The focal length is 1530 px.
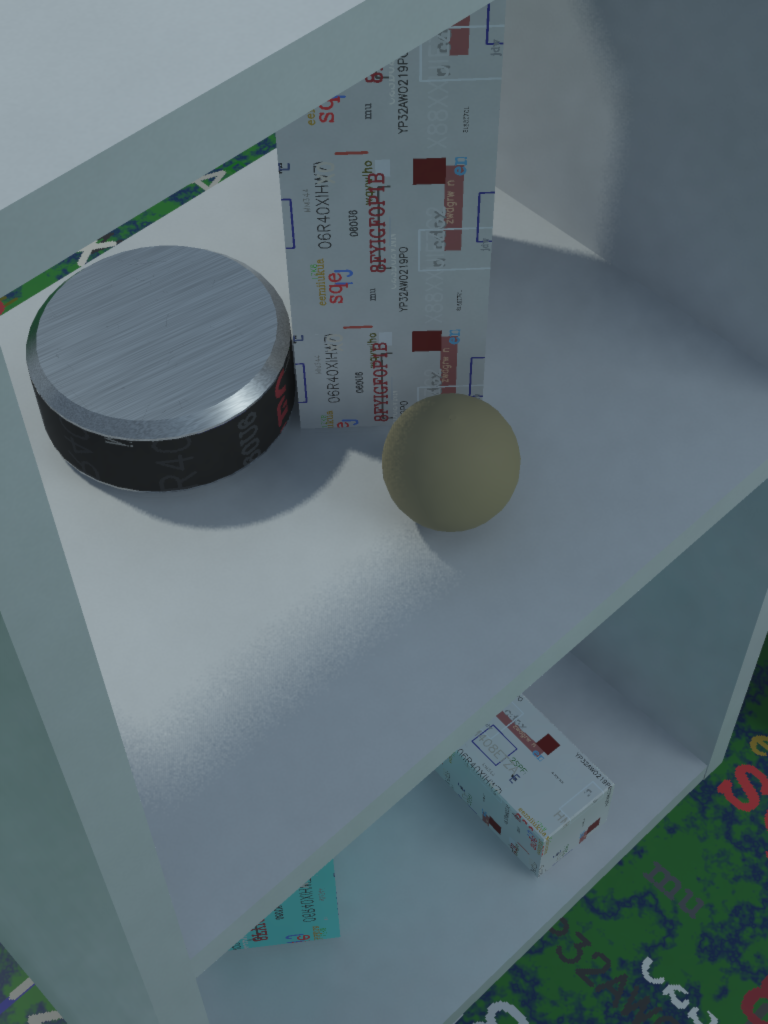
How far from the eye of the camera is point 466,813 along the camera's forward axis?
27.74 inches

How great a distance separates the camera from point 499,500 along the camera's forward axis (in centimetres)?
46.3

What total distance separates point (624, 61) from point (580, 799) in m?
0.32

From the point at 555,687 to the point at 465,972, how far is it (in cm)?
14.9

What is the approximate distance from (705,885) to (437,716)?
11.98 inches

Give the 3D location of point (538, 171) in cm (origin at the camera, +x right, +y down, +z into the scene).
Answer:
(5.6, -12.4, 55.7)

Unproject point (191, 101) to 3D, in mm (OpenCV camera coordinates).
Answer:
(-27, -57, 213)

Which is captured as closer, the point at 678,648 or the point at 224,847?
the point at 224,847

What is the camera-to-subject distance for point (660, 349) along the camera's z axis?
0.53m

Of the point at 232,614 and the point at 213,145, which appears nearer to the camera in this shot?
the point at 213,145

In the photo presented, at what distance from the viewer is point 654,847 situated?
708 millimetres

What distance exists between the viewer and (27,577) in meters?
0.25

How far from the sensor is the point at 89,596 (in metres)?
0.47

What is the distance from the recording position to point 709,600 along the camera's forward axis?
2.084ft

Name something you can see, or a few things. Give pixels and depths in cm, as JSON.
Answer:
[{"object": "can", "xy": [163, 368], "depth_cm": 48.0}]

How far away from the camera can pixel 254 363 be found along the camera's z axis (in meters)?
0.48

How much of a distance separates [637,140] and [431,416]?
5.02 inches

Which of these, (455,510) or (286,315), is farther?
(286,315)
